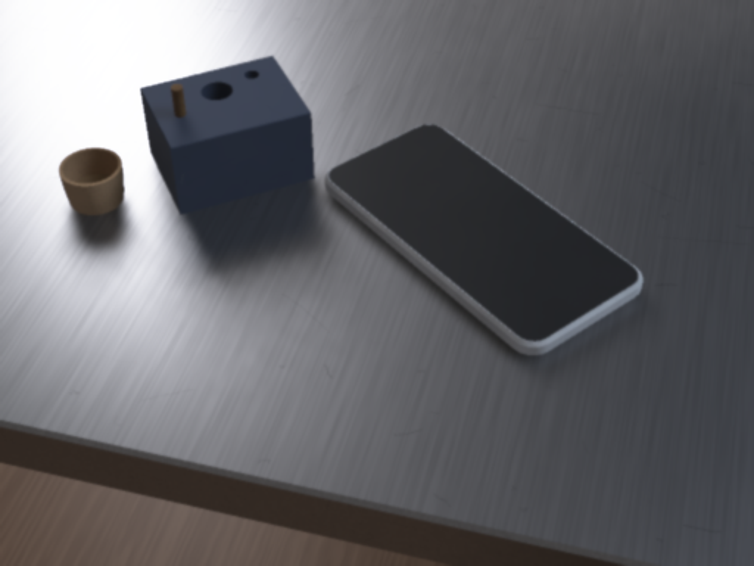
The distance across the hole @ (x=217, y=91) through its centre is 1.6 cm.
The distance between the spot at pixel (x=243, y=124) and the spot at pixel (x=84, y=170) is 8.9 cm.
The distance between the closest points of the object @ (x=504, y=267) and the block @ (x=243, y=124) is 0.7 cm.
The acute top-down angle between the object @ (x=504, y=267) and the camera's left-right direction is 52 degrees.
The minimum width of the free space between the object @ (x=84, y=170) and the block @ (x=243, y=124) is 1.9 cm.
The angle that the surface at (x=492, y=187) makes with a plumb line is 90 degrees.
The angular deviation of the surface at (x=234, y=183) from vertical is 0 degrees.
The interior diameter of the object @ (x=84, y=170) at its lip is 2.7 cm.
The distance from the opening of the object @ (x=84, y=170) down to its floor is 1.5 cm.
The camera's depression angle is 44 degrees.
